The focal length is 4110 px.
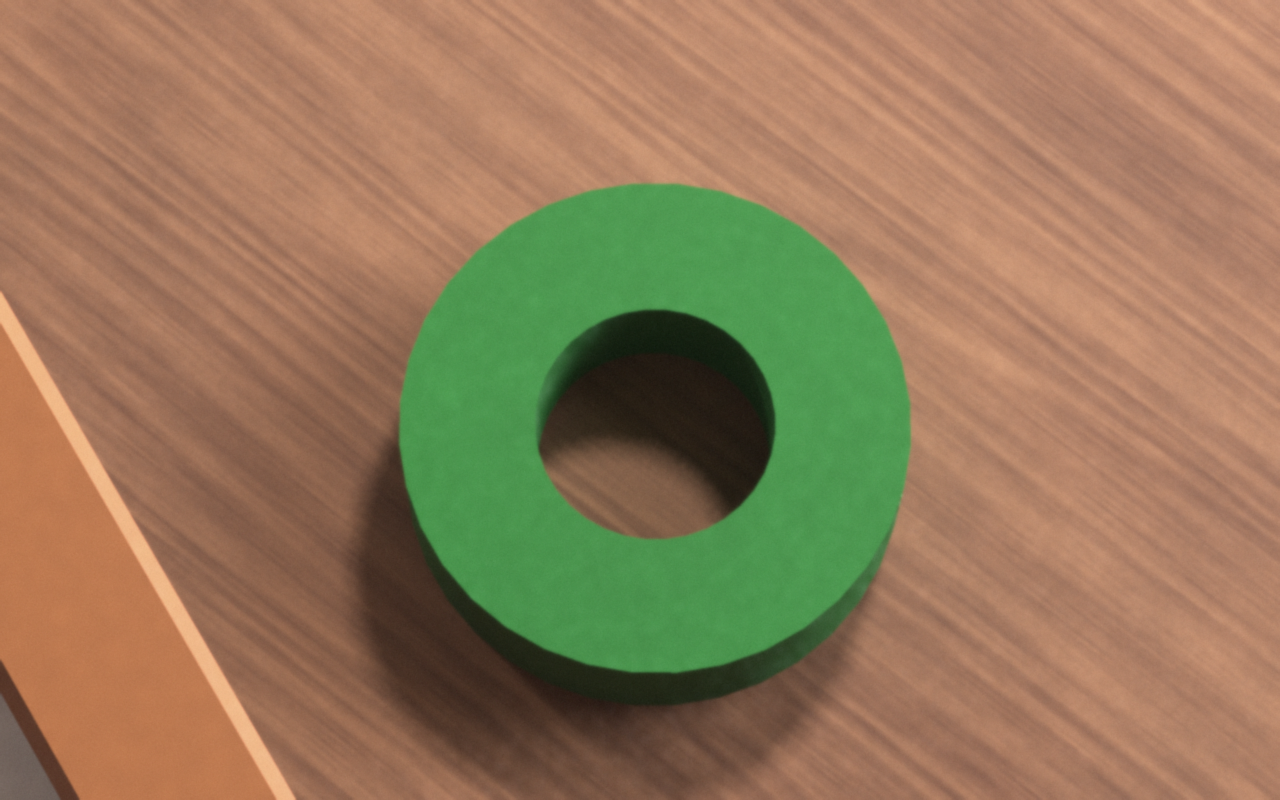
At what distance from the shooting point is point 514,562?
21.24 inches

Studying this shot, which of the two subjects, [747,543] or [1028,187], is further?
[1028,187]

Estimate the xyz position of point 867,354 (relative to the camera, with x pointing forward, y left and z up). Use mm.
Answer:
(549, -30, 6)

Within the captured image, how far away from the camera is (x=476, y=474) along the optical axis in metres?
0.543

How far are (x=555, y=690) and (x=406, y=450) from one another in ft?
0.129

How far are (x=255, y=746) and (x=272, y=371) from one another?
0.325m

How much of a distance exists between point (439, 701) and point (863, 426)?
0.224ft

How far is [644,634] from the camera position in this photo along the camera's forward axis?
0.537 meters

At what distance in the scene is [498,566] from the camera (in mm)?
539

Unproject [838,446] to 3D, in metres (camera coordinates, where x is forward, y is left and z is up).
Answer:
(0.545, -0.026, -0.006)

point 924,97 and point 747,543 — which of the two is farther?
point 924,97

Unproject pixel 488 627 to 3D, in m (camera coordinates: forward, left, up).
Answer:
(0.546, 0.020, -0.030)

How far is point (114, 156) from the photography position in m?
0.576

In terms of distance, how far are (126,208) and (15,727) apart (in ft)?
1.050

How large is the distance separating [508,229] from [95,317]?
61mm

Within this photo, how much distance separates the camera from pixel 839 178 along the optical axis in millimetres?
576

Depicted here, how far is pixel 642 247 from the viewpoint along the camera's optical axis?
21.77 inches

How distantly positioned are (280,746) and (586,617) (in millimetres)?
47

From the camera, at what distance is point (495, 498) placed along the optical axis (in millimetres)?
542

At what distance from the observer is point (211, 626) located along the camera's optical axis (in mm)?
556
